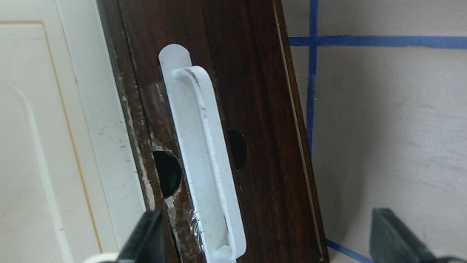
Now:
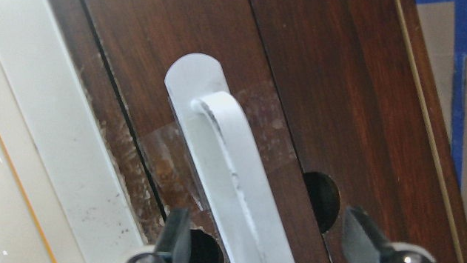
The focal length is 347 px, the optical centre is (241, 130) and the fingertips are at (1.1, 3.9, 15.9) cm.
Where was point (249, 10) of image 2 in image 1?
[205, 28]
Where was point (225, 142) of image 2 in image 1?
[200, 89]
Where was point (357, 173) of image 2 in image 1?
[257, 136]
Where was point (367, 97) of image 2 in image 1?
[264, 92]
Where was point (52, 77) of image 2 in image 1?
[92, 39]
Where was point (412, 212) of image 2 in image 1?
[286, 167]
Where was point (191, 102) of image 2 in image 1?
[173, 71]
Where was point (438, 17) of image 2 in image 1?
[301, 54]
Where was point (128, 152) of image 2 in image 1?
[134, 94]
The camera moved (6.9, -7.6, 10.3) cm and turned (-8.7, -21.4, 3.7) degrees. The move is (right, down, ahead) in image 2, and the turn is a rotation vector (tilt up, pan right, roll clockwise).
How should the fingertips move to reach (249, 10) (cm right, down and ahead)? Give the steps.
In image 1: (205, 28)
Lens distortion: small
With the camera's turn undone = (205, 28) rotated by (8.7, 21.4, -3.7) degrees = (330, -39)
Parallax in x = 330 - 249 = 81 px
Pixels from centre = 330 - 241 = 89 px
Depth = (focal length * move right - pixels from centre * move ahead) / parallax = (347 * 6.9 - 89 * 10.3) / 81 = (2394.3 - 916.7) / 81 = 1477.6 / 81 = 18.2 cm
Right of the camera = (x - centre x) * depth / focal length = (249 - 241) * 18.2 / 347 = 0.4 cm
Down from the camera = (y - centre y) * depth / focal length = (10 - 130) * 18.2 / 347 = -6.3 cm
From the fingertips = (right, down, depth) - fingertips = (0.4, -6.3, 18.2) - (1.1, 3.9, 15.9) = (-0.7, -10.2, 2.3) cm
Would closing now pinch that exact spot? no
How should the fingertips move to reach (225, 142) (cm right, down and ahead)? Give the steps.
In image 1: (200, 89)
Lens distortion: small
With the camera's turn undone = (200, 89) rotated by (8.7, 21.4, -3.7) degrees = (328, 30)
Parallax in y = 30 - 142 = -112 px
Pixels from centre = 30 - 130 = -100 px
Depth = (focal length * move down - pixels from centre * move ahead) / parallax = (347 * (-7.6) - (-100) * 10.3) / (-112) = (-2637.2 - (-1030)) / (-112) = -1607.2 / (-112) = 14.3 cm
Right of the camera = (x - centre x) * depth / focal length = (225 - 241) * 14.3 / 347 = -0.7 cm
Down from the camera = (y - centre y) * depth / focal length = (142 - 130) * 14.3 / 347 = 0.5 cm
From the fingertips = (right, down, depth) - fingertips = (-0.7, 0.5, 14.3) - (1.1, 3.9, 15.9) = (-1.8, -3.4, -1.6) cm
Would closing now pinch that exact spot? no
